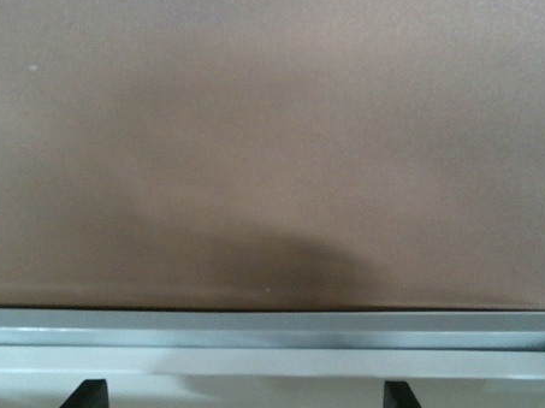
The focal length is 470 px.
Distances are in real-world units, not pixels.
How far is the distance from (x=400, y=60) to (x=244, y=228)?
74mm

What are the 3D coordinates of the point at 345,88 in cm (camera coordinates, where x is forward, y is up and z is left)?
(13.8, 3.4, -2.2)

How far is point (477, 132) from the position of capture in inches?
5.62

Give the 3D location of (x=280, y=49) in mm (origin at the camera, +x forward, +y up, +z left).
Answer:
(134, 43, -2)

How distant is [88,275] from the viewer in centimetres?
18.0

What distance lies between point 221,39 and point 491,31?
0.07 metres

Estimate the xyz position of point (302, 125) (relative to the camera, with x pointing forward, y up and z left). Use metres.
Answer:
(0.145, 0.024, -0.009)

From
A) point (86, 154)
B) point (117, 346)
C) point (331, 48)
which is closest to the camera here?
point (331, 48)

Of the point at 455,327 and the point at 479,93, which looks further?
the point at 455,327

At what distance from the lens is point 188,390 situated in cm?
17.4

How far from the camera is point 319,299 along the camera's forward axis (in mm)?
180

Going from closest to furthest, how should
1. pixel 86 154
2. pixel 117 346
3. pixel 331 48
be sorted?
pixel 331 48 < pixel 86 154 < pixel 117 346

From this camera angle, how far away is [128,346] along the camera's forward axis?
0.573ft

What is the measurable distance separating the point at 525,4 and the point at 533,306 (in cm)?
11.1

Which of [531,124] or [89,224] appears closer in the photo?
[531,124]

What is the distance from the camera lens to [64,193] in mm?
162

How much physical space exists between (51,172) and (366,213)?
108 millimetres

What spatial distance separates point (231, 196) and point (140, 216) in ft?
0.11

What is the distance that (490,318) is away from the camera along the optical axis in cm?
17.2

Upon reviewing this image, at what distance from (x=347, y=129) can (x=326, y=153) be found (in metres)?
0.01

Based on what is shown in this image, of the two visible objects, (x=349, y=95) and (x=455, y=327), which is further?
(x=455, y=327)

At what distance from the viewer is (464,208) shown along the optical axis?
0.16 m

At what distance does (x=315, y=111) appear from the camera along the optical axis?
14.2cm
